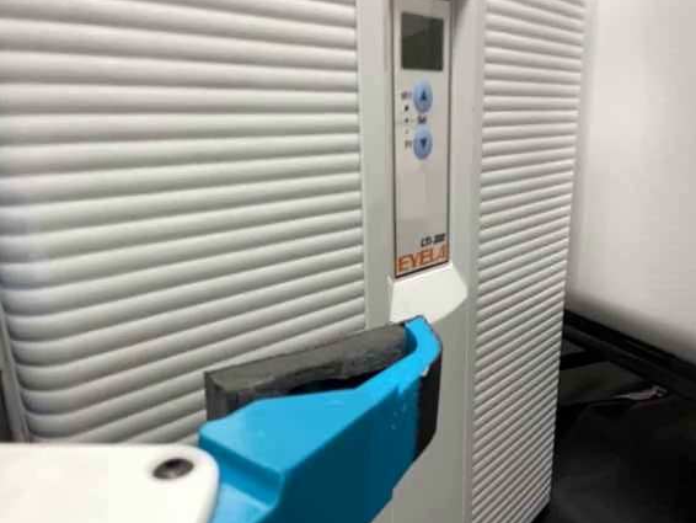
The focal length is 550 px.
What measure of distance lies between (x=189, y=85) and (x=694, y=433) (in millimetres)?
510

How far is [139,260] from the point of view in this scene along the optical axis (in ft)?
0.526

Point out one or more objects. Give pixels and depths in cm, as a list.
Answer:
- dark display (422,41): 22.8 cm
- blue buttons (422,97): 23.3 cm
- pale lip (427,294): 25.2 cm

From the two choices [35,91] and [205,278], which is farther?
[205,278]

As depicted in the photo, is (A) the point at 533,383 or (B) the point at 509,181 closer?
(B) the point at 509,181

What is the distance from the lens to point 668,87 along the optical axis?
1.074 ft

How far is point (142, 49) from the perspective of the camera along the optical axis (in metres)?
0.152

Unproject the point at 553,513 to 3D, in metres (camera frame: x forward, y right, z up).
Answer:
(0.400, 0.148, -0.181)

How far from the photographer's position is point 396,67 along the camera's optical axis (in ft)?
0.722

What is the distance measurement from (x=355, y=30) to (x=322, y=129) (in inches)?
1.51

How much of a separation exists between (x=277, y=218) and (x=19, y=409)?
0.313 feet

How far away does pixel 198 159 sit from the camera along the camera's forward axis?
0.168 metres

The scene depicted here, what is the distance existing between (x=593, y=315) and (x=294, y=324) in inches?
10.79

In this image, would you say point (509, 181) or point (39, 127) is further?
point (509, 181)

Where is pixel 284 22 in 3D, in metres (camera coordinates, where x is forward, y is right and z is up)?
(0.181, -0.021, 0.077)

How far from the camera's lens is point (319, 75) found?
19.3 centimetres

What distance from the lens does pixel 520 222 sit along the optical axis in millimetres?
300

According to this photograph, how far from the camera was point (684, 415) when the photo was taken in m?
0.505
